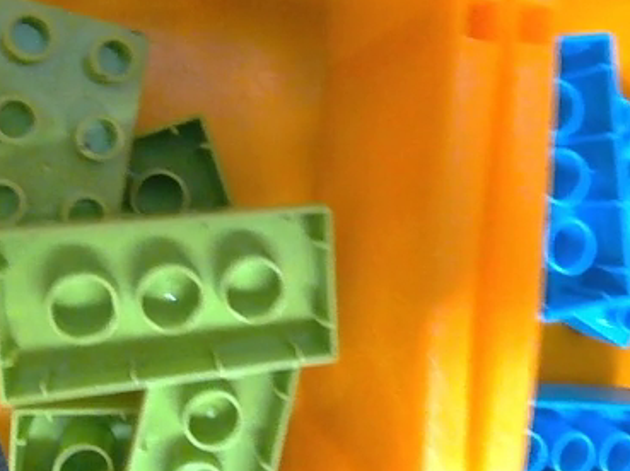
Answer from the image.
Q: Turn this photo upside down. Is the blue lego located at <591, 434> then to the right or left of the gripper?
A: left
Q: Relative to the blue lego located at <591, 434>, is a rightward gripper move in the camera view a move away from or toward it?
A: toward
